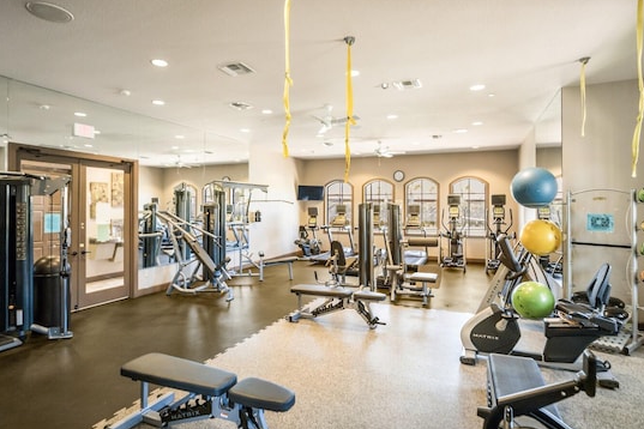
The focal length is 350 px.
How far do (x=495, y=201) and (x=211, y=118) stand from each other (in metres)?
6.83

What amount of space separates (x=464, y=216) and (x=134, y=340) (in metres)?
8.67

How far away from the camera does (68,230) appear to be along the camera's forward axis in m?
4.23

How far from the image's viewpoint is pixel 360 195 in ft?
36.1

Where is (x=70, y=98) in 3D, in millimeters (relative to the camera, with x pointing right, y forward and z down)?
(-3527, 4955, -1623)

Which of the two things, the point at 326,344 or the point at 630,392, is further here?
the point at 326,344

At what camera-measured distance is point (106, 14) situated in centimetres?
284

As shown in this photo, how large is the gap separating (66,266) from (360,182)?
8152 mm

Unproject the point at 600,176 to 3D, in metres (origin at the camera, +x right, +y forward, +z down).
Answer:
(3.46, 4.38, -0.47)

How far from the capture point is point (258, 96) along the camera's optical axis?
5.02 m

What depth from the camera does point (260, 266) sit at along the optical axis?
7.24 m

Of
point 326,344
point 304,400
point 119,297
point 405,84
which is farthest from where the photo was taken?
point 119,297

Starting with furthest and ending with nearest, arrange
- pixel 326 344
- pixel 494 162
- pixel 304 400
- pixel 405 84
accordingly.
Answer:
pixel 494 162 > pixel 405 84 > pixel 326 344 > pixel 304 400

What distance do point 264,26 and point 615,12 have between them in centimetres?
285

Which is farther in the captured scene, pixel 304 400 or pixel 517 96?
pixel 517 96

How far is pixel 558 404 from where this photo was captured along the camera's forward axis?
265 centimetres

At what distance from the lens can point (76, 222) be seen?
16.8ft

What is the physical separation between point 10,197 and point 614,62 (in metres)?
6.63

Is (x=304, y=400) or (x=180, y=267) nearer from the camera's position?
(x=304, y=400)

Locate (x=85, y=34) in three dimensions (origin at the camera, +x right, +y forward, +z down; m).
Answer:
(-2.11, 3.16, -1.62)

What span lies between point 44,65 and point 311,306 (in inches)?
171

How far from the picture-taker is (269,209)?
9.54 m

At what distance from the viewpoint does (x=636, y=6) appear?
8.77ft
